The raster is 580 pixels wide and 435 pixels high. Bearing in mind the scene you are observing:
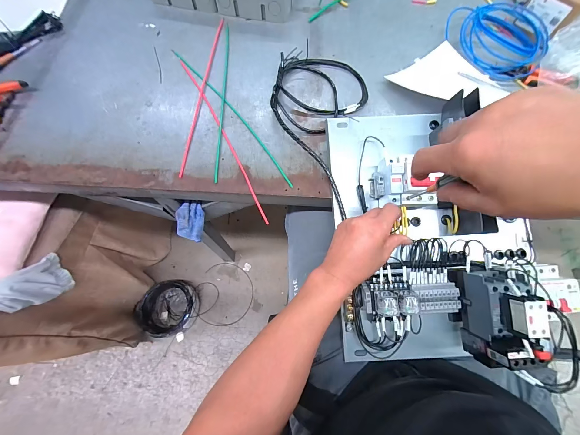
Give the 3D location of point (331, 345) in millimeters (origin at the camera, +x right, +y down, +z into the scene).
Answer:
(69, 213, 419)

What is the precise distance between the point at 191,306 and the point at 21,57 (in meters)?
0.788

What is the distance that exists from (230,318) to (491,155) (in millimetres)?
940

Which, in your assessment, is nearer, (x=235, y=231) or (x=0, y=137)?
(x=0, y=137)

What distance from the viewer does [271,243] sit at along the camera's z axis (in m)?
1.054

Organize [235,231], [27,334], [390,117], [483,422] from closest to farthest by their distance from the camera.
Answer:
[483,422], [390,117], [27,334], [235,231]

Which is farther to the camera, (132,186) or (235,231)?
(235,231)

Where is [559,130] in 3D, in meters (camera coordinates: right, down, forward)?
(0.163, -0.053, 0.152)

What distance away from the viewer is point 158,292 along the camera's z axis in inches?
36.09

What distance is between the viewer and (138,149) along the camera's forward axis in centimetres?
47.3

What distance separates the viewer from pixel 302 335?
30.5 cm

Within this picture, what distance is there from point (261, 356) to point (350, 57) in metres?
0.618

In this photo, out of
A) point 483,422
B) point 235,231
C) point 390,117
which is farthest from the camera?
point 235,231

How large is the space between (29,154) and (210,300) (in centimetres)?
67.4

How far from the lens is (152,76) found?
543mm

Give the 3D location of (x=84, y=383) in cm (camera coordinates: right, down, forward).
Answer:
(-68.5, 55.0, 83.5)

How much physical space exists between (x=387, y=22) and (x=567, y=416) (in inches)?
53.32

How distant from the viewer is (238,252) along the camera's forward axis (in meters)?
1.039

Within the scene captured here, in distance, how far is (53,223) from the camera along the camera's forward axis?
59.3 cm

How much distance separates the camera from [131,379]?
0.849 m

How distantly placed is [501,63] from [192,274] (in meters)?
1.100

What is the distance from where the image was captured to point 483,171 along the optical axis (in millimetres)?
177

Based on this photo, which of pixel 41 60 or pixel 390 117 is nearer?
pixel 390 117
